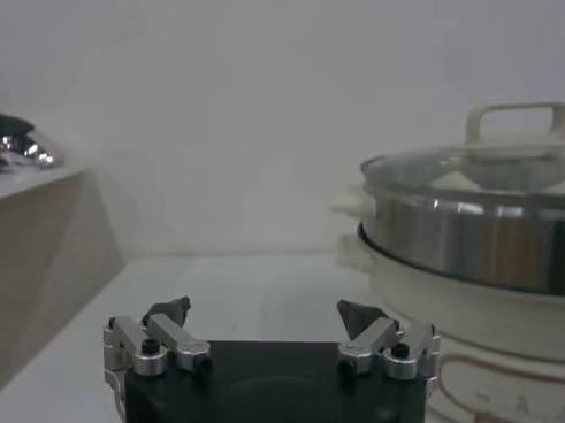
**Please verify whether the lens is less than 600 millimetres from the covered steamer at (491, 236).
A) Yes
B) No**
A

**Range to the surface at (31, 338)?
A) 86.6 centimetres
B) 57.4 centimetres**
A

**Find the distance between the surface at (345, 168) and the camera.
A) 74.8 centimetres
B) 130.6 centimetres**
A

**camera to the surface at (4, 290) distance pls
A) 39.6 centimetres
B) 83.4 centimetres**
B

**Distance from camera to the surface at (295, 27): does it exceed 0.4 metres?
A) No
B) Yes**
B

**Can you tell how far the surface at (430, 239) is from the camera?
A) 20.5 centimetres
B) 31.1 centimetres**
B

